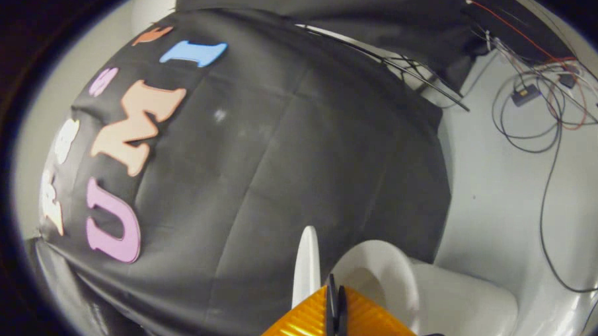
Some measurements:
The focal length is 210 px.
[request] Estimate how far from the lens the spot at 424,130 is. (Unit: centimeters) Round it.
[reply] 60 centimeters
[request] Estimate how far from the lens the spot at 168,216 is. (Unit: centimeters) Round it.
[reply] 53 centimeters
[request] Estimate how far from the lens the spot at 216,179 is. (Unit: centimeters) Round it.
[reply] 54 centimeters
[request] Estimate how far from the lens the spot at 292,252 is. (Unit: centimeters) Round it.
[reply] 49 centimeters
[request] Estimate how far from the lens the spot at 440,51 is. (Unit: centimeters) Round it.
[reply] 61 centimeters
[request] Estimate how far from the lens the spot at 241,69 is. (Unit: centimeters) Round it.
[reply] 62 centimeters
